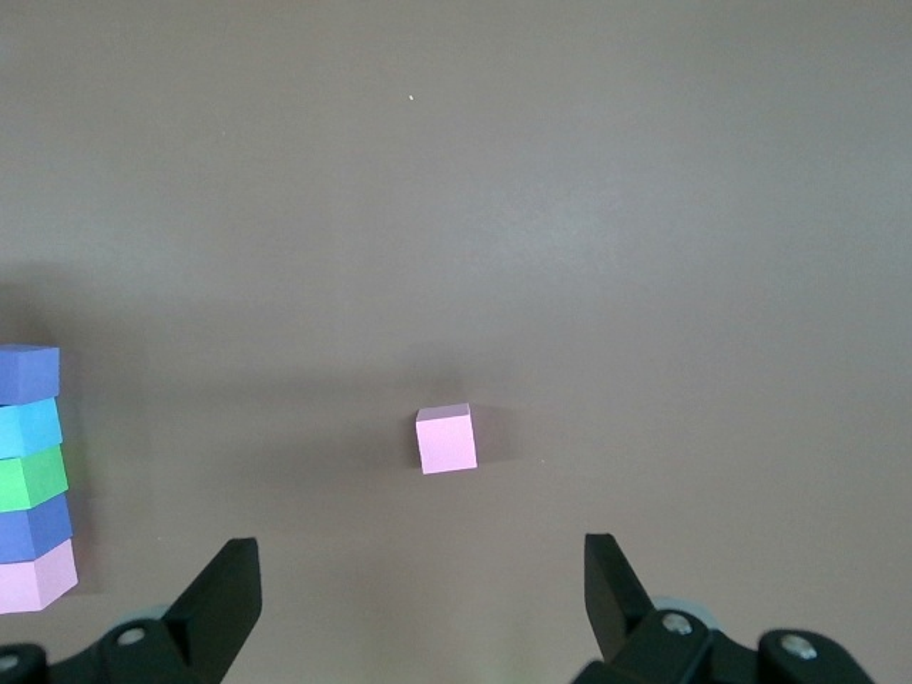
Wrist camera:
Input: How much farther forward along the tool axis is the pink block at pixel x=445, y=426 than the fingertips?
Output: 17.1 in more.
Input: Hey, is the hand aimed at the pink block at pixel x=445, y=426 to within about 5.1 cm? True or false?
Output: false
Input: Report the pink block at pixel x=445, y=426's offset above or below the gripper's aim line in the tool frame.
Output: Go 3.2 in down.
